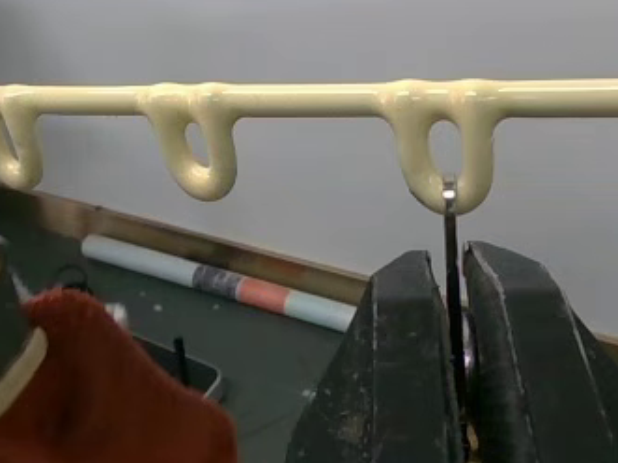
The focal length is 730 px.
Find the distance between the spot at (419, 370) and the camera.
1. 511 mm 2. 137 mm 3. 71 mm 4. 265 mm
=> 3. 71 mm
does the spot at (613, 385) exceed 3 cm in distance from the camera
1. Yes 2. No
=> 1. Yes
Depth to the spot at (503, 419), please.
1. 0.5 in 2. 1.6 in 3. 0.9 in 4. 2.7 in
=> 4. 2.7 in
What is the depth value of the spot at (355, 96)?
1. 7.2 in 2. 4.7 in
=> 2. 4.7 in
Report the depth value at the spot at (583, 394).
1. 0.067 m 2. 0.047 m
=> 1. 0.067 m
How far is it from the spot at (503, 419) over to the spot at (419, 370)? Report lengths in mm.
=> 9 mm
